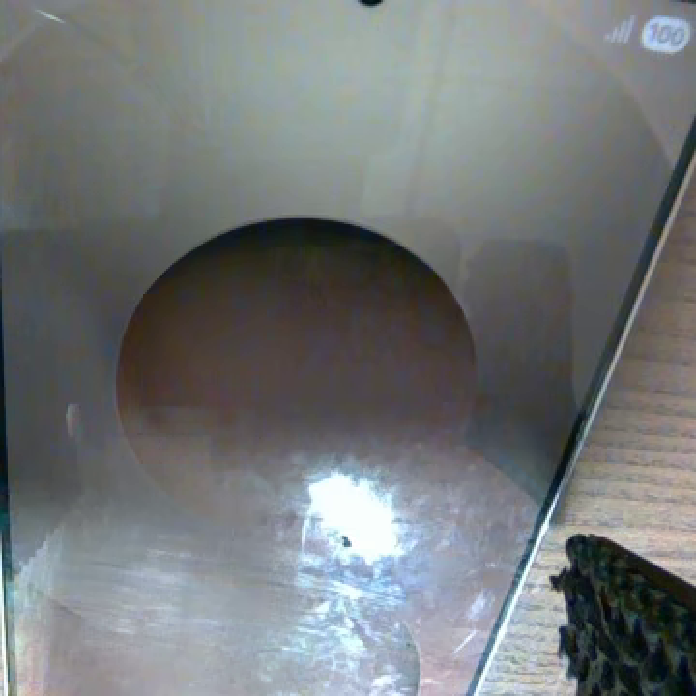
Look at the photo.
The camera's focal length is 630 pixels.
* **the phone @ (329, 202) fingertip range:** 56 mm
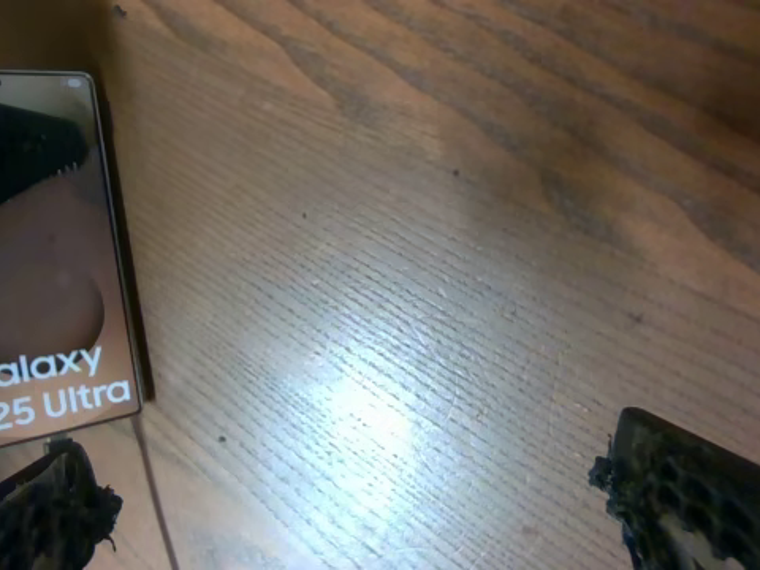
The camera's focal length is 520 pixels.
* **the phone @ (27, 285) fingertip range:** 186 mm
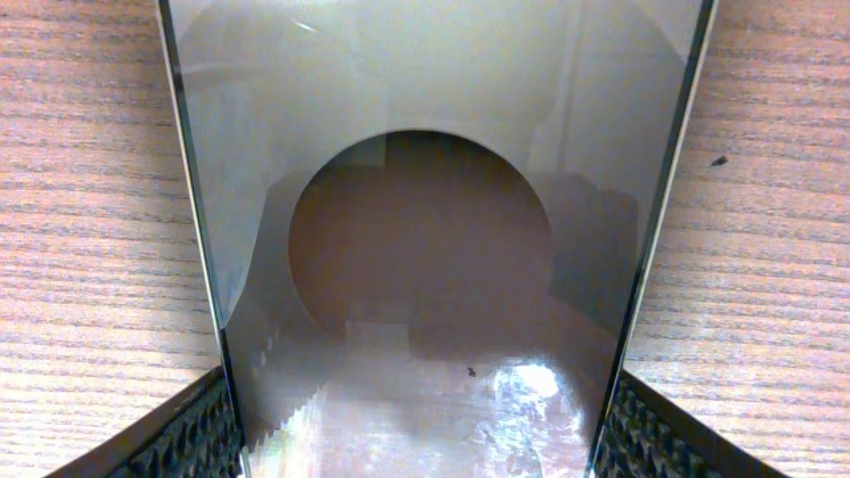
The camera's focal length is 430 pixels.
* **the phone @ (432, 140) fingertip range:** 56 mm
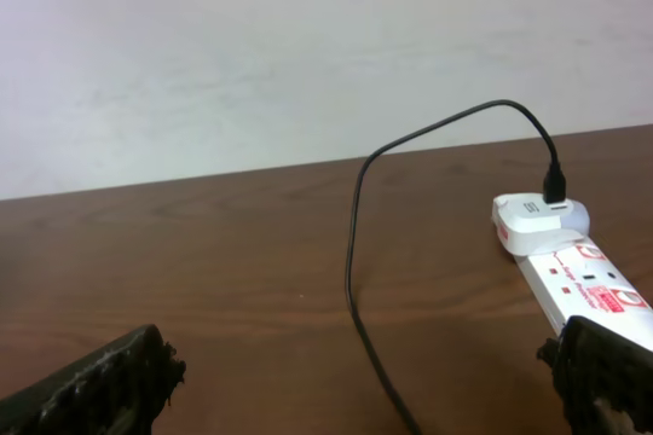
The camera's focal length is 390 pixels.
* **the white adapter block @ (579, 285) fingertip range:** 265 mm
